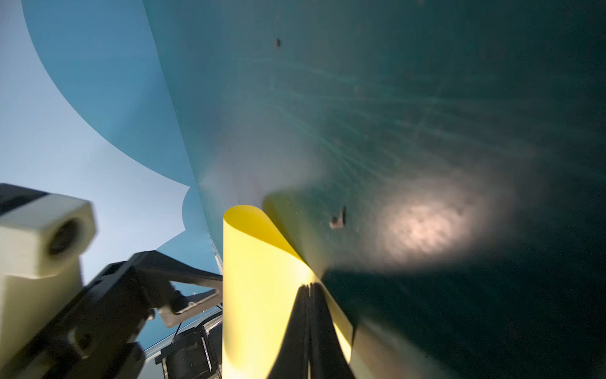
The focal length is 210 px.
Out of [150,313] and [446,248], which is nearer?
[446,248]

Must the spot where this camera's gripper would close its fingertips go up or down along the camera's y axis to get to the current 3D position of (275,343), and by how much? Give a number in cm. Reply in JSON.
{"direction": "down", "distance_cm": 2.8}

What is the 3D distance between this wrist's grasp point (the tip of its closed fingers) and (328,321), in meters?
0.025

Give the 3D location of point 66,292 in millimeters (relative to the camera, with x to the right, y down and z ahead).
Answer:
(-145, 65, 129)

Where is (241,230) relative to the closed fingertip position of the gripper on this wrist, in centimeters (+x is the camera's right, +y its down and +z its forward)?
(-3.2, -2.4, 1.8)

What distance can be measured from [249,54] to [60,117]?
59.1 cm

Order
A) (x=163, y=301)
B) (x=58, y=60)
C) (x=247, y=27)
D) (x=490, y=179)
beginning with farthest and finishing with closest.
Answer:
(x=58, y=60), (x=163, y=301), (x=247, y=27), (x=490, y=179)

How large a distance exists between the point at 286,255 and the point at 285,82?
7.3 centimetres

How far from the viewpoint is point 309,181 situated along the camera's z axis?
76mm

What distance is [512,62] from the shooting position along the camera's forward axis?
27 millimetres

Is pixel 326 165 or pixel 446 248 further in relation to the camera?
pixel 326 165

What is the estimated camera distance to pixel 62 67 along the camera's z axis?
1.353 feet

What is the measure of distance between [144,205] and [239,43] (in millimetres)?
614

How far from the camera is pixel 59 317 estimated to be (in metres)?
0.123

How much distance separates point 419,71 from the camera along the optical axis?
0.036 metres

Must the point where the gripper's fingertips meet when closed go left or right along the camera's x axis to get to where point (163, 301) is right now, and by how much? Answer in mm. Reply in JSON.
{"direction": "left", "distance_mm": 112}

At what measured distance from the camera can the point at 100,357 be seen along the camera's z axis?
137 millimetres

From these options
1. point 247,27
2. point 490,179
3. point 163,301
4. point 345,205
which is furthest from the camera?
point 163,301

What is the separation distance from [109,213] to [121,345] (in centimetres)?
51.0

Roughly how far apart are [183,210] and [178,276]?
0.513 metres

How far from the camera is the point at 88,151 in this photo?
1.539 ft

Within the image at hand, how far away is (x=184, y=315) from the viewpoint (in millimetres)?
173

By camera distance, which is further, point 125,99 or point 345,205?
point 125,99

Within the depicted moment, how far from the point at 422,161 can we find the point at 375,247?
2.6cm

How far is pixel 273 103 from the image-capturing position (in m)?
0.082

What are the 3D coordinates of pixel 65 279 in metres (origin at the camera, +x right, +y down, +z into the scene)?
(-0.145, 0.058, 0.128)

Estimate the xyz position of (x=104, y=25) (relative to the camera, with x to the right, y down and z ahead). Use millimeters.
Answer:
(-397, -280, 419)
